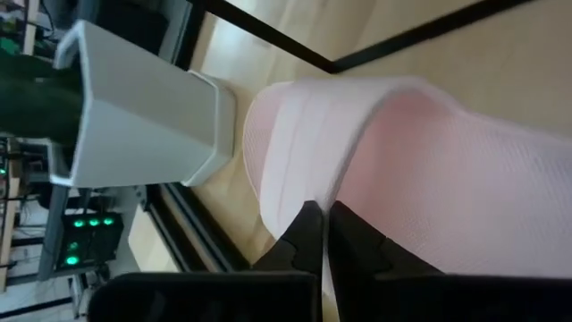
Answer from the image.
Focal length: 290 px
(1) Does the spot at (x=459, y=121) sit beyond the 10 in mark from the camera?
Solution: No
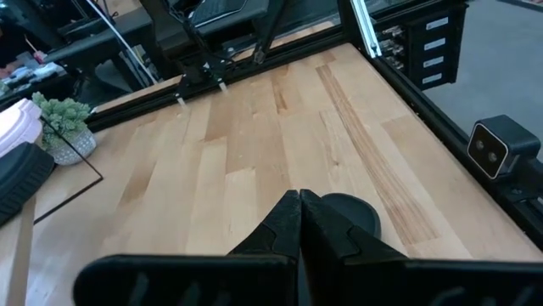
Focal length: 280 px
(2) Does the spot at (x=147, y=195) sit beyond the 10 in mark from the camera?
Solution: Yes
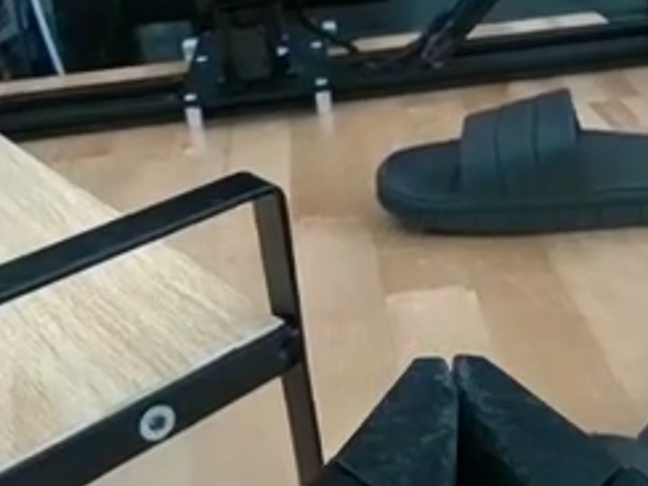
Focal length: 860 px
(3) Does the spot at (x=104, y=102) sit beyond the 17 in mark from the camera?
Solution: Yes
